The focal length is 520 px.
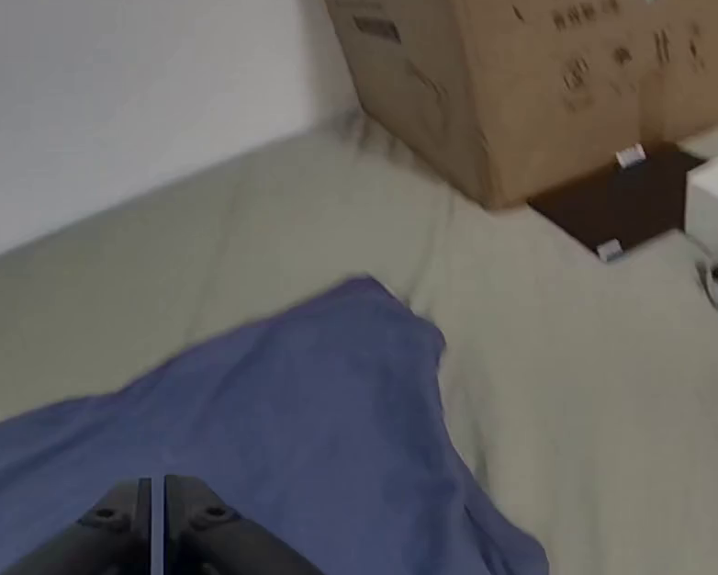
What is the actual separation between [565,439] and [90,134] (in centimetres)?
106.0

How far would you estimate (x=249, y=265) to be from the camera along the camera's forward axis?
691mm

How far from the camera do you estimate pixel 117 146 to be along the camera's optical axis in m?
1.031

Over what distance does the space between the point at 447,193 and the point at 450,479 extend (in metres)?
0.448

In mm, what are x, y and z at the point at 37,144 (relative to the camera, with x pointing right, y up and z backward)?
(-694, 327, -965)

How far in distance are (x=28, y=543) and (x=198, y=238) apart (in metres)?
0.546

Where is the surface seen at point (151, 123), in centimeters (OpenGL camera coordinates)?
(-43.4, 36.3, -103.3)

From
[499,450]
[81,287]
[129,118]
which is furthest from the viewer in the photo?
[129,118]

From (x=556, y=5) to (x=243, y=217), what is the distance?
0.555m

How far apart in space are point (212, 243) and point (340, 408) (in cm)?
42.1

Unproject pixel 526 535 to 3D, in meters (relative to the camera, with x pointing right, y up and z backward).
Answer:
(0.121, -0.156, -0.319)

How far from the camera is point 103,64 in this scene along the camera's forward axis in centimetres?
93.6

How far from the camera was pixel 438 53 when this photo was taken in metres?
0.624

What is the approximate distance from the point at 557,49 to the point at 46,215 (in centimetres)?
109.2

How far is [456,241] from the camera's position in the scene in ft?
2.055

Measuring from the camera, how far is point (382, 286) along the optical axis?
579 mm

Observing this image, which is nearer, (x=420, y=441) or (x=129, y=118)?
(x=420, y=441)

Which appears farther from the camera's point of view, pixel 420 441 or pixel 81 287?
pixel 81 287

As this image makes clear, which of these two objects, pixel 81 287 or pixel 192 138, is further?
pixel 192 138

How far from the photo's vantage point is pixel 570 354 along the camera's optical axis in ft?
1.469

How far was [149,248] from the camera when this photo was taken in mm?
821

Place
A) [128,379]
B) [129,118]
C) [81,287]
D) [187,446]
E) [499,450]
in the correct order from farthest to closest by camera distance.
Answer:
[129,118]
[81,287]
[128,379]
[187,446]
[499,450]

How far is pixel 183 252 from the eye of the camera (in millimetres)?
774
